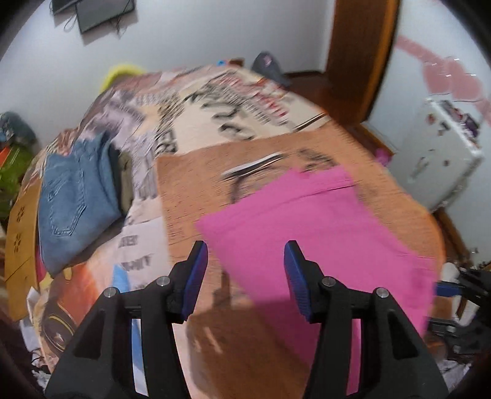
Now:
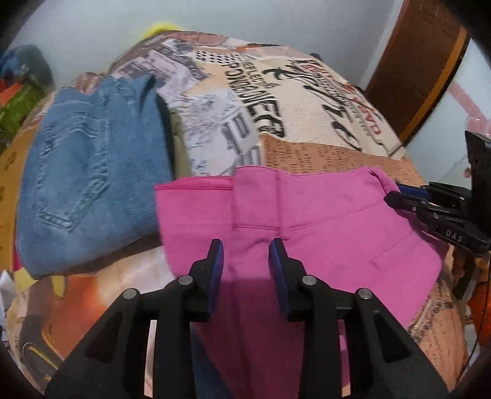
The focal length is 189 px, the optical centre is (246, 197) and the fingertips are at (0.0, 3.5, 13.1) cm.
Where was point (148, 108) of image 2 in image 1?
[103, 157]
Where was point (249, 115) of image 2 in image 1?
[155, 145]
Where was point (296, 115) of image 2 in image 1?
[187, 133]
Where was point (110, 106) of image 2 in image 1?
[81, 162]
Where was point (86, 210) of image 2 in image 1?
[77, 222]
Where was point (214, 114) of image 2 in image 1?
[143, 149]
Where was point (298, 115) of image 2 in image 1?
[189, 132]
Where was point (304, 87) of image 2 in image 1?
[203, 106]
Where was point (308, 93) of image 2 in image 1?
[203, 110]
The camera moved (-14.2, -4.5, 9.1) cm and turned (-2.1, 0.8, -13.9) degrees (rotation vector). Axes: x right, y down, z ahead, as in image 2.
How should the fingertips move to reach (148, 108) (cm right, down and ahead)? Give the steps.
Match in image 1: (103, 157)
Lens distortion: too large to triangulate
Depth by eye ~ 19.1 cm
Right of the camera ~ -12.0 cm
Down from the camera ~ -11.0 cm
From the fingertips = (right, down, depth) - fingertips = (-12.0, -11.0, 19.1) - (0.0, 3.5, 13.1) = (-12.0, -14.5, 6.0) cm
Between the fingers? no
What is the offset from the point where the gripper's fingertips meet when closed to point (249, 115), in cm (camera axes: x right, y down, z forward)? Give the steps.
Match in image 1: (155, 145)
Lens distortion: too large to triangulate
Depth by eye ~ 20.1 cm
Right of the camera ~ 0.4 cm
Down from the camera ~ -9.4 cm
From the fingertips = (right, down, depth) - fingertips = (0.4, -9.4, 20.1) - (0.0, 3.5, 13.1) = (0.4, -12.9, 7.0) cm
Between the fingers? no
